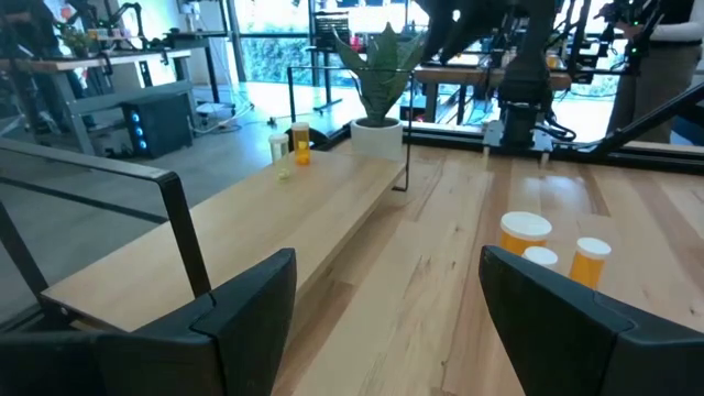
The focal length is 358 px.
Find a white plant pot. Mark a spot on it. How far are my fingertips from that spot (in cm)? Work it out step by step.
Where the fingertips would meet: at (389, 263), depth ≈ 11.0 cm
White plant pot: at (376, 135), depth ≈ 61.7 cm
Forward = object depth - fingertip depth = 61.7 - 11.0 = 50.7 cm
Right of the fingertips ≈ 2.6 cm
Down from the fingertips ≈ -13.2 cm
Distance = √(forward² + right² + down²) = √(50.7² + 2.6² + (-13.2)²) = 52.5 cm
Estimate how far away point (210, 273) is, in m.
0.314
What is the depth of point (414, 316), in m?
0.327
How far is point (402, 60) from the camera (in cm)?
60.3
